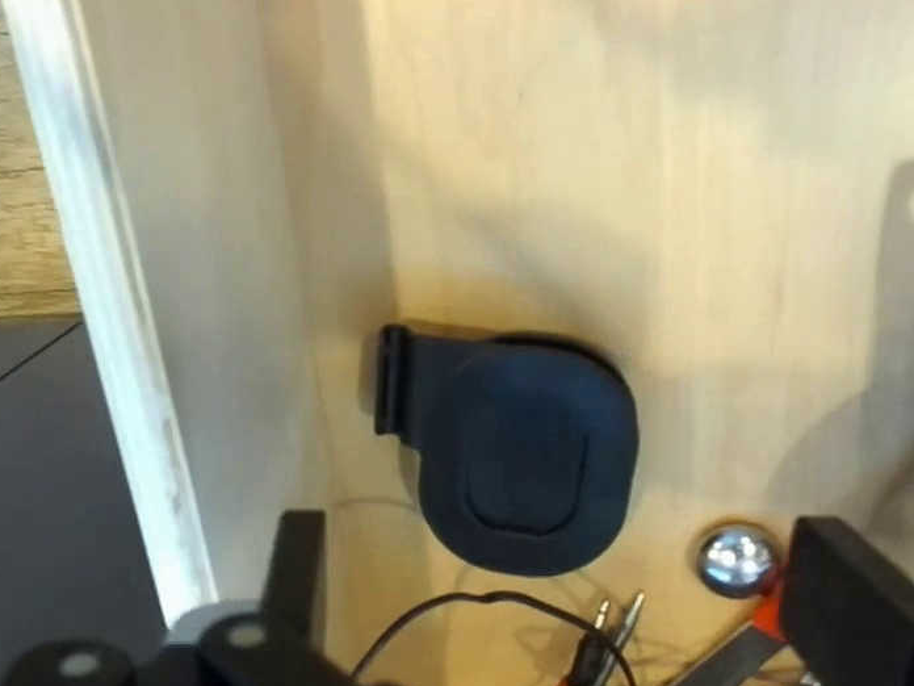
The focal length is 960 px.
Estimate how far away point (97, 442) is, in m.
0.760
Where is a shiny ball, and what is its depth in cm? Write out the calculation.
Pixel: (737, 559)
Opposite edges: (719, 594), (752, 527)
Size in pixels = √((752 - 719)² + (594 - 527)²) = 75 px
Actual size ≈ 2.1 cm
Distance from the camera = focal length × actual size / size in pixels = 960 × 2.1 / 75 = 26.9 cm
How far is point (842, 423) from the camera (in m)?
0.236
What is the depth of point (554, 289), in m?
0.236
